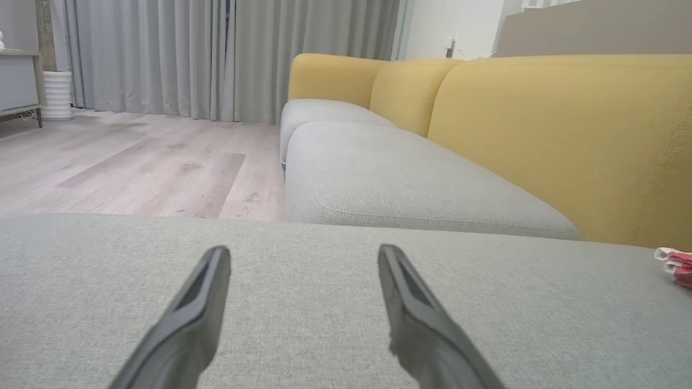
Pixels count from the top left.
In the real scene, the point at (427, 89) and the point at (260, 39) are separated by 7.4ft, point to point.
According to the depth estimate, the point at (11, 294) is 0.9ft from the camera.
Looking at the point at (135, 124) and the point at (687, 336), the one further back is the point at (135, 124).
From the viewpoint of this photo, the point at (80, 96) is 10.9ft away.
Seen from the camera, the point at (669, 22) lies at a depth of 3.5ft.
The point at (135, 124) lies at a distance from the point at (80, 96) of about 3.1ft.
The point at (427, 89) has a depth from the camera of 5.9ft.
